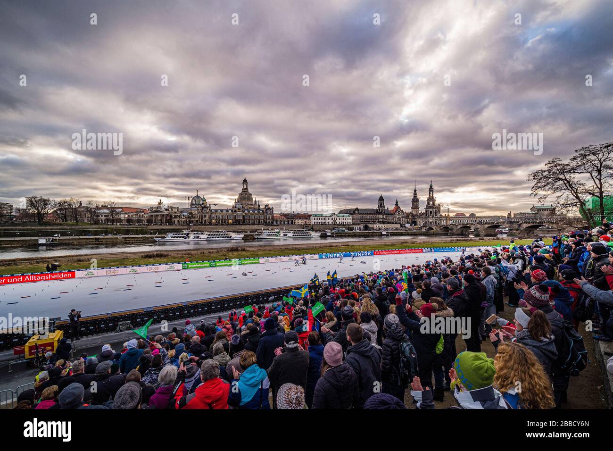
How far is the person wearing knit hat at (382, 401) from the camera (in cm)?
201.6
